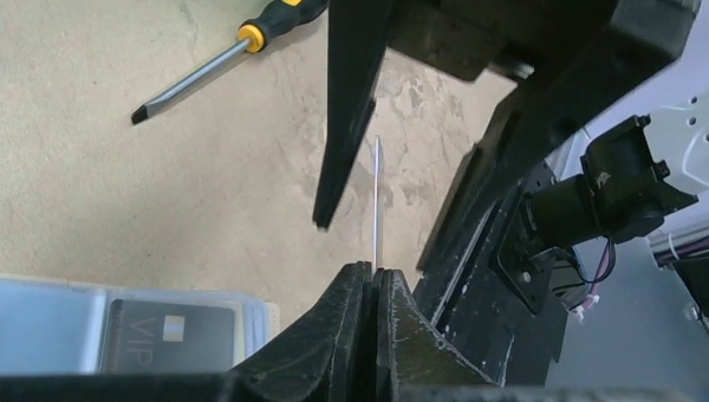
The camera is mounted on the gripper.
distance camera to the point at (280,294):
11.3 in
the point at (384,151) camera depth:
15.6 in
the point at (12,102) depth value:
9.2 in
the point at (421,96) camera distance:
18.2 in
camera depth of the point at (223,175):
11.5 in
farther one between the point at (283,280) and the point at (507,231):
the point at (507,231)
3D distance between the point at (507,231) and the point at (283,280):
9.5 in
